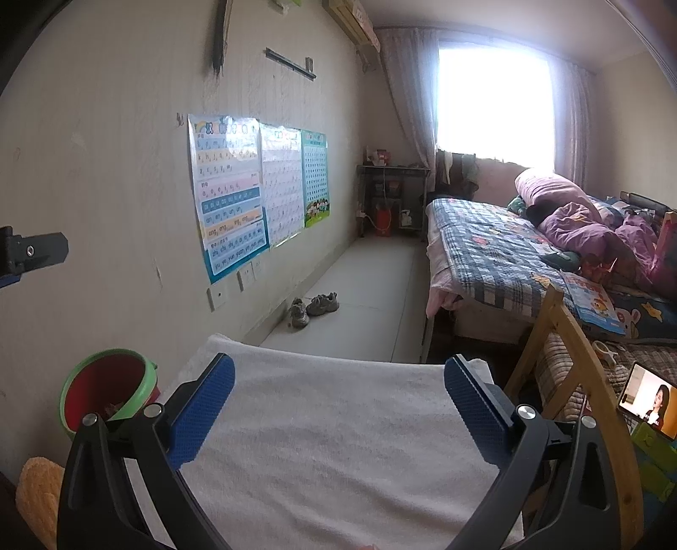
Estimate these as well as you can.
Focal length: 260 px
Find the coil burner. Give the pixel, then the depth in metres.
Not visible.
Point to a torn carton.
No torn carton in view.
